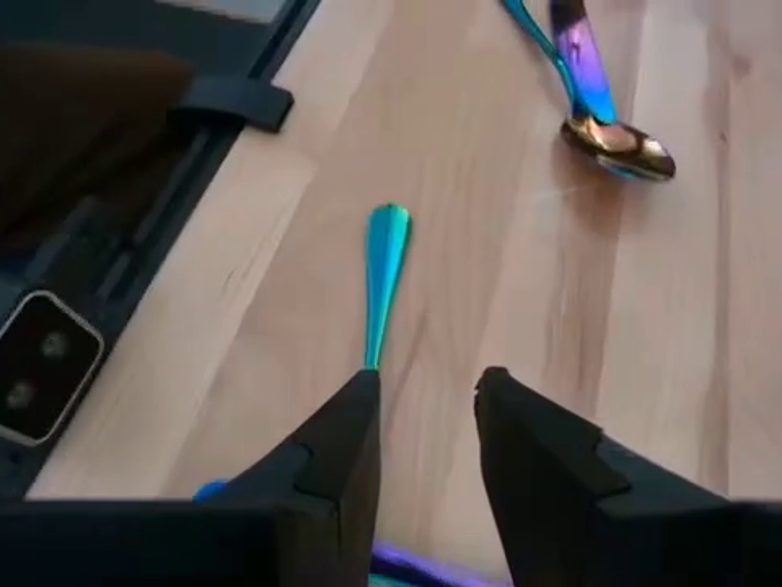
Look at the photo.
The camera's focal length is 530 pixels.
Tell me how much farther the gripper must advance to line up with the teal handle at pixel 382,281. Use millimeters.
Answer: 111mm.
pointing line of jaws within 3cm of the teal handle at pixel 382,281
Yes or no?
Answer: Yes.
